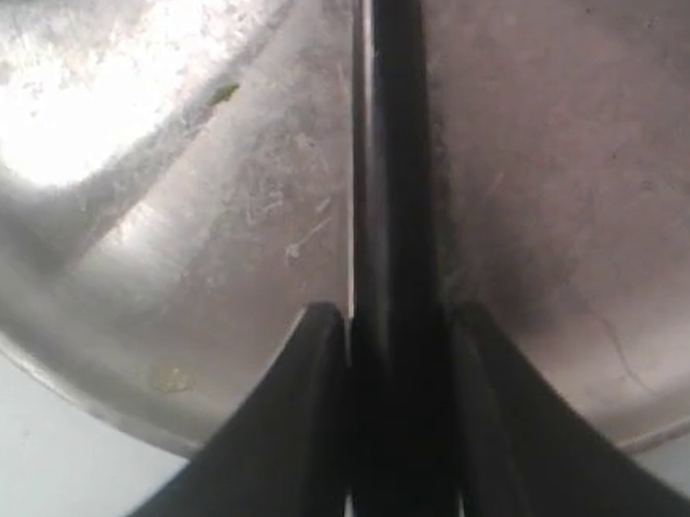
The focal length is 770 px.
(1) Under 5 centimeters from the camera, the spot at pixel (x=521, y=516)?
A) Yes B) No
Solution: B
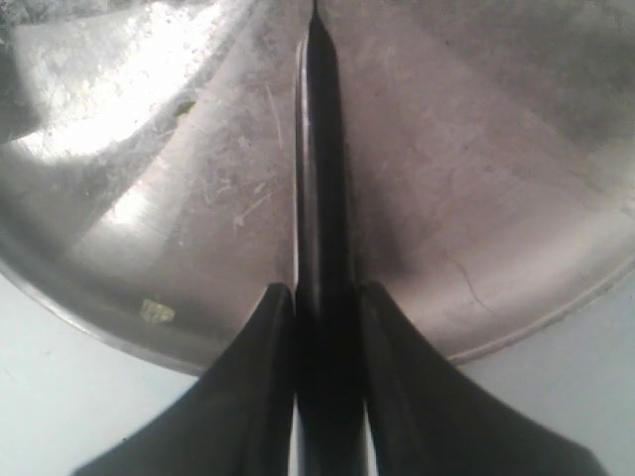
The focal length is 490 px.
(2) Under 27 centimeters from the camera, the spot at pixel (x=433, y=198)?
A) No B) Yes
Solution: B
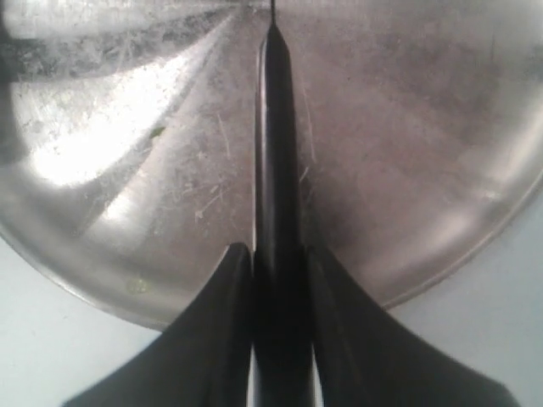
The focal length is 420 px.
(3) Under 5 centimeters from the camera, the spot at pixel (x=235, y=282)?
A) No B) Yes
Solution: A
